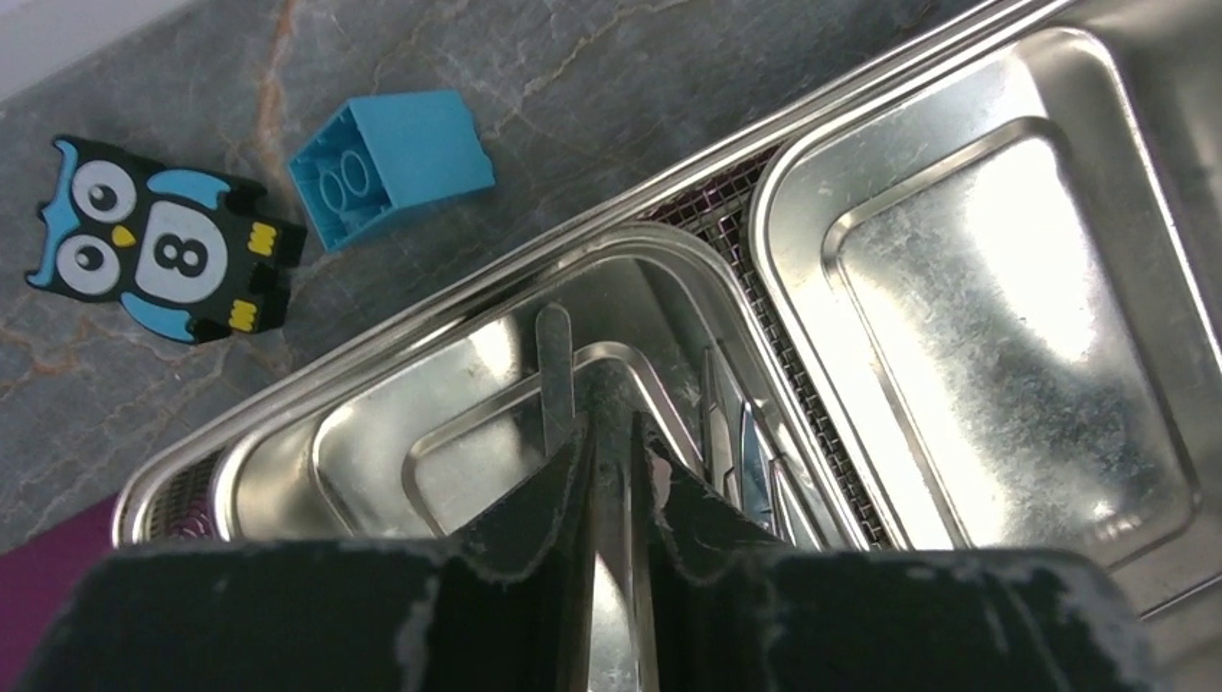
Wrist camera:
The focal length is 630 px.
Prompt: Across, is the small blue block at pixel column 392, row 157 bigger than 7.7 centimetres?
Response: No

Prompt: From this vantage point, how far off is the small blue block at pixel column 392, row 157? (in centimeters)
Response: Around 17.4 centimetres

